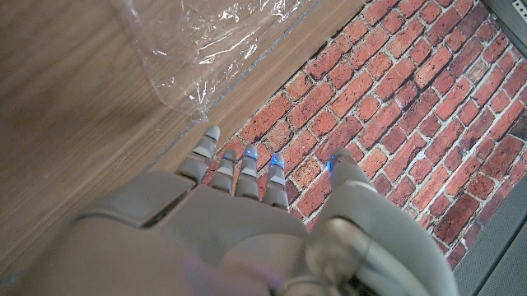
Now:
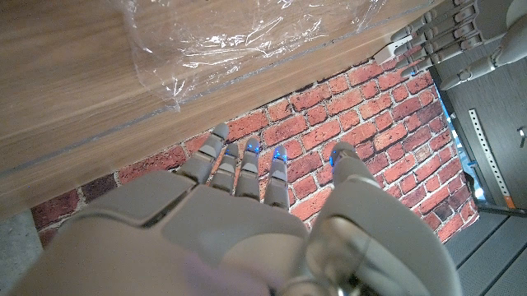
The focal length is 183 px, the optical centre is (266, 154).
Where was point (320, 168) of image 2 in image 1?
[361, 131]
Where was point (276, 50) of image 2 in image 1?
[291, 8]
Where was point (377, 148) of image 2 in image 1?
[421, 85]
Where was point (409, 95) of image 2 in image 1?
[443, 10]
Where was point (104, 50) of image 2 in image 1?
[114, 73]
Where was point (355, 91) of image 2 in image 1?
[377, 30]
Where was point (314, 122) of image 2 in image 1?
[341, 84]
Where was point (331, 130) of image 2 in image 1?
[362, 85]
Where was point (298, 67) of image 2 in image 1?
[312, 24]
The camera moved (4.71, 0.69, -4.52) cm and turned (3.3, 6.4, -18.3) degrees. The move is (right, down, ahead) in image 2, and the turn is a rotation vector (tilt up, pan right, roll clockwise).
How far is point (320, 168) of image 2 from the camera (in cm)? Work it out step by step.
Match in image 1: (361, 131)
Lens distortion: small
Without the rotation = (361, 131) rotated by (-3.3, -6.4, 18.3) degrees = (337, 169)
Disparity in x = 337 - 320 = 17 px
Pixels from centre = 337 - 266 = 71 px
Depth = (focal length · move right - pixels from centre · move ahead) / disparity = (183 · 4.71 - 71 · (-4.52)) / 17 = (861.93 - (-320.92)) / 17 = 1182.85 / 17 = 69.6 cm
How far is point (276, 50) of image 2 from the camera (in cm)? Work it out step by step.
Match in image 1: (291, 8)
Lens distortion: small, but non-square pixels can throw off triangulation
Estimated depth ≈ 33.3 cm
